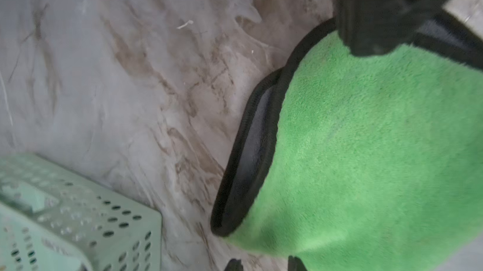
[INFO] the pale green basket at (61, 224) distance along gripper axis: 7 cm
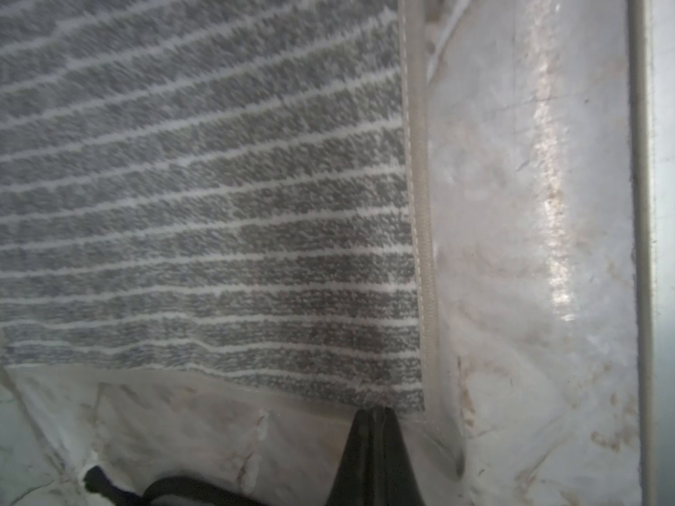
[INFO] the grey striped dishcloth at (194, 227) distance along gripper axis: 5 cm
